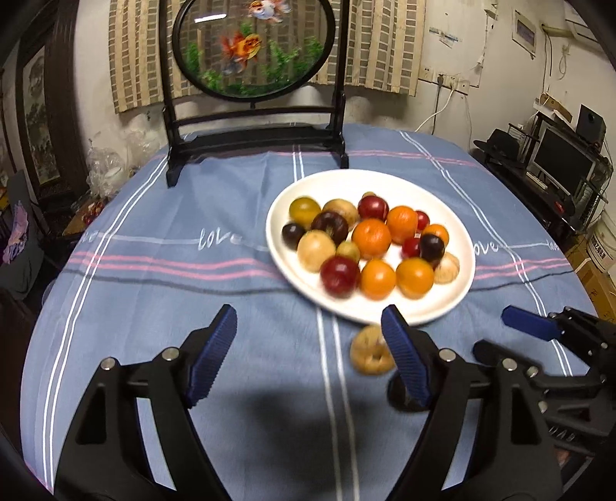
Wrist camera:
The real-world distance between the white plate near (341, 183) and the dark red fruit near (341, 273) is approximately 185 millimeters.
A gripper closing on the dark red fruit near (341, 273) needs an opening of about 35 millimeters.
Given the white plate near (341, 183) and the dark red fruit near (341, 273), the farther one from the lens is the white plate.
